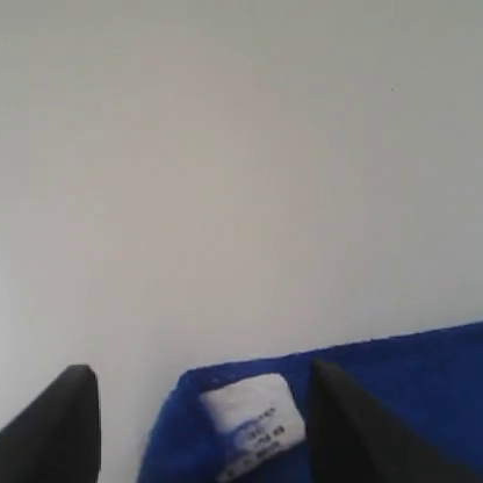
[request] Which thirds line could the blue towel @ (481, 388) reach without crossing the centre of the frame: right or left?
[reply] right
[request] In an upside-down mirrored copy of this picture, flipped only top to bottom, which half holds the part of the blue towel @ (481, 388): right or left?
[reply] right
